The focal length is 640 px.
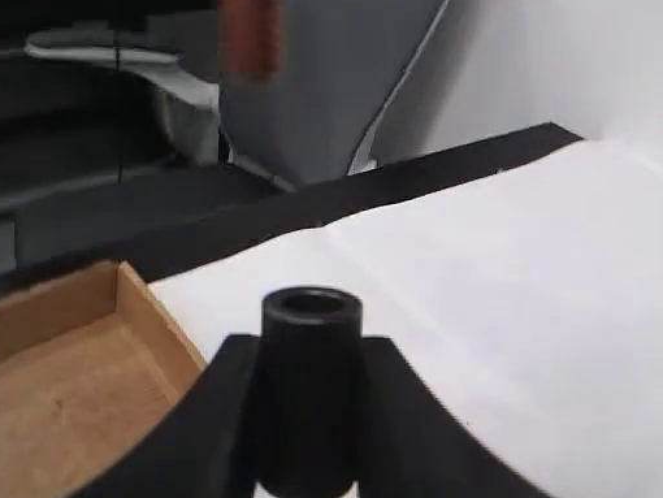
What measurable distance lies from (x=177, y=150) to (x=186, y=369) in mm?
1632

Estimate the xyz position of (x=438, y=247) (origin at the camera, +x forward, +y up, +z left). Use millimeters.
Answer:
(556, 1, -92)

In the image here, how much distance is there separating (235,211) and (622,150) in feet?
1.464

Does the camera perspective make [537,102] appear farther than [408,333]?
Yes

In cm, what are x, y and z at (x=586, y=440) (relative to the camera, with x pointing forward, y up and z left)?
(40.8, -11.5, -15.4)

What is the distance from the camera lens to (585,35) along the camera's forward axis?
728mm

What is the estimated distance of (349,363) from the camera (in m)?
0.107

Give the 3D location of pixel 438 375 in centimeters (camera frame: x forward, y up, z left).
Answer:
(44.0, -8.4, -7.1)

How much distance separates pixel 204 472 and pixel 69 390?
36.6cm

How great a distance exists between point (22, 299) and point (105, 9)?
2.895 feet

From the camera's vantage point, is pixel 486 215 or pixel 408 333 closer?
pixel 408 333

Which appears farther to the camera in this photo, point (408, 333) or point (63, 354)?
point (408, 333)

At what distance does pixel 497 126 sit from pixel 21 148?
1652 mm

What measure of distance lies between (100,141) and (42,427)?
1848 millimetres

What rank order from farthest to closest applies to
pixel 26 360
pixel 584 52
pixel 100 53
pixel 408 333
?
pixel 100 53 > pixel 584 52 > pixel 408 333 > pixel 26 360

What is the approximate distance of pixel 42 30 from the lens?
108.7cm

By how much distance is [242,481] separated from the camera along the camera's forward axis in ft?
0.315

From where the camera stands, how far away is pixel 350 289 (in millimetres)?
502

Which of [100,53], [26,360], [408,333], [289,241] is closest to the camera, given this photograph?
[26,360]

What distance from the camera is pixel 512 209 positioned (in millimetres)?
616

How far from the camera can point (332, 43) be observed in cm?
89.0

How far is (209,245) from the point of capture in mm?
535

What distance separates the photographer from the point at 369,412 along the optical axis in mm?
100
